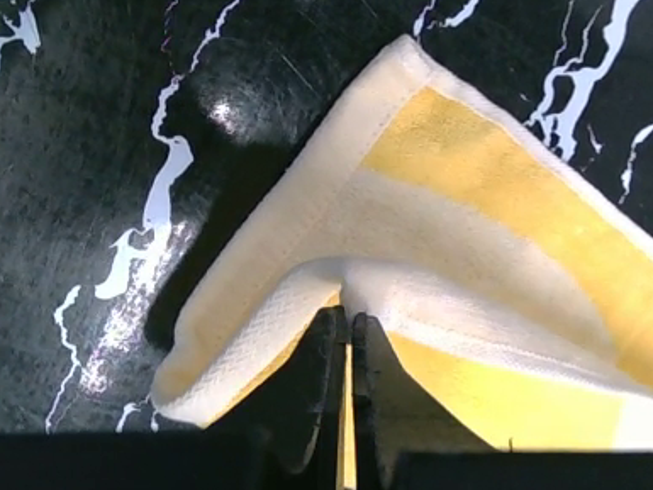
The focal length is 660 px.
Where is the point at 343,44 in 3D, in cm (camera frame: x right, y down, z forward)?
(0.5, -5.6, 18.6)

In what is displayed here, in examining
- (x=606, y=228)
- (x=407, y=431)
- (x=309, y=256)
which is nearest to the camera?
(x=407, y=431)

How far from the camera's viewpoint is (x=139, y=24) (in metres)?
0.169

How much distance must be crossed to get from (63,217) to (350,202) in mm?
81

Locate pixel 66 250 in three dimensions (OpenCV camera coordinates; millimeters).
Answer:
(-71, 1, 185)

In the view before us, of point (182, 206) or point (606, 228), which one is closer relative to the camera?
point (182, 206)

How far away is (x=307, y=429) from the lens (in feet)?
0.271

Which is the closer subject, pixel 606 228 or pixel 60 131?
pixel 60 131

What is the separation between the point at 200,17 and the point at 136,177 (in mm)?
46

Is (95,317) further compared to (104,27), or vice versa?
(95,317)

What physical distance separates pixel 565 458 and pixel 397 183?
0.171 meters

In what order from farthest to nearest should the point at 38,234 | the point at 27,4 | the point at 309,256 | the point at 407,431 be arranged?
the point at 309,256 > the point at 38,234 > the point at 27,4 > the point at 407,431

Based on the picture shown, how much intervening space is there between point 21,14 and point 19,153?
3.4 cm

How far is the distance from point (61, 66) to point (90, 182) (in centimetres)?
3.1

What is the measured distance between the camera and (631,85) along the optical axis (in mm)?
221

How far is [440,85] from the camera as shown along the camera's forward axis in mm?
197

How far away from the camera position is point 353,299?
0.152m

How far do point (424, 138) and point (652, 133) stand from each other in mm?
92

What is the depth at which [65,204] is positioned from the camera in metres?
0.180

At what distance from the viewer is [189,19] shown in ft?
0.563

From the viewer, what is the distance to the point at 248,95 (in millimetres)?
184

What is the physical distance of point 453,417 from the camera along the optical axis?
8.5 centimetres

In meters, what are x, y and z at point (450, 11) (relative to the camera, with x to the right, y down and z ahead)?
(0.036, -0.069, 0.191)
